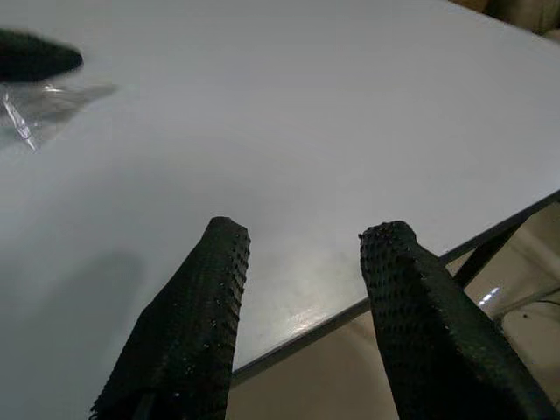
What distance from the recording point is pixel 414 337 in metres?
0.067

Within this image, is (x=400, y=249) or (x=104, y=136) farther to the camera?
(x=104, y=136)

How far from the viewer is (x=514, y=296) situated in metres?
0.989

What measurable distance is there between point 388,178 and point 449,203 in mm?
32

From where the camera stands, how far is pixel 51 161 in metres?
0.173

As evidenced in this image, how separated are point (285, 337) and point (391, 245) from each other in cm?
5.9

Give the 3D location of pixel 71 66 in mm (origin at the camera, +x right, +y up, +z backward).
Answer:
(-134, 88, -229)

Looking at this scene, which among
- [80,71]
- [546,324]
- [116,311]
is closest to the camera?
[116,311]

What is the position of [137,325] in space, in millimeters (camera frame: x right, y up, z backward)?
(-25, -22, -64)

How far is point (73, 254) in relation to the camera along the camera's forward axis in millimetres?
137

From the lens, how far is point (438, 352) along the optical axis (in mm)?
61

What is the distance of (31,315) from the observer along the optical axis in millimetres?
119

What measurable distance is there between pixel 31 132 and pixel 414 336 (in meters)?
0.208

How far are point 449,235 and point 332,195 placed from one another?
0.185ft

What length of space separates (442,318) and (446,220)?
0.395 ft

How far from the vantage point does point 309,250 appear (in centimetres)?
15.1

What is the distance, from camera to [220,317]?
66mm

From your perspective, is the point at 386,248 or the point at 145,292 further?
the point at 145,292

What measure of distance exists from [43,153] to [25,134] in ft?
0.070

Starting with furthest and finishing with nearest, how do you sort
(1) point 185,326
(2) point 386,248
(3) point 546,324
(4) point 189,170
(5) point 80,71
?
(3) point 546,324
(5) point 80,71
(4) point 189,170
(2) point 386,248
(1) point 185,326

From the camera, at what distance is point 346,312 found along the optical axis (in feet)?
0.444

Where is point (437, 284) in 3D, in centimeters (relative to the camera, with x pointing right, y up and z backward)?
(3.0, -1.5, -6.7)

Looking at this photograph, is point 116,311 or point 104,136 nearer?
point 116,311
